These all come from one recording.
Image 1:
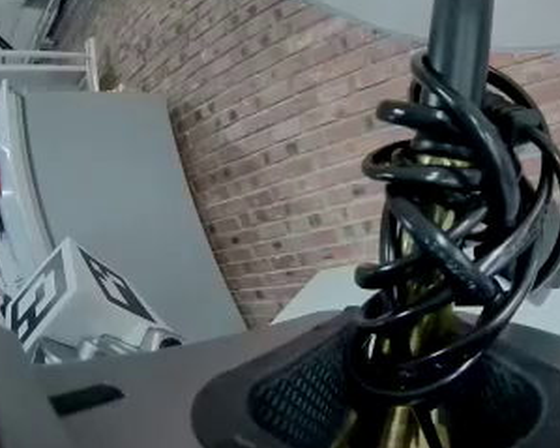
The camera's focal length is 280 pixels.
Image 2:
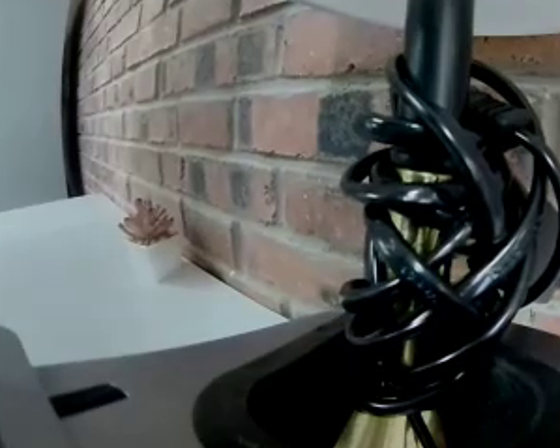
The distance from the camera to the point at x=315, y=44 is 169 mm.
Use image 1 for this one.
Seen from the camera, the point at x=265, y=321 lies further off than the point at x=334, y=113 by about 476 mm.
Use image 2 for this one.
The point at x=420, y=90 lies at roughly 63 mm from the camera.
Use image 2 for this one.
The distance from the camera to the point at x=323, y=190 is 196 mm.
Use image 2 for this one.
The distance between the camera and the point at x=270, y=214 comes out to 246 mm.
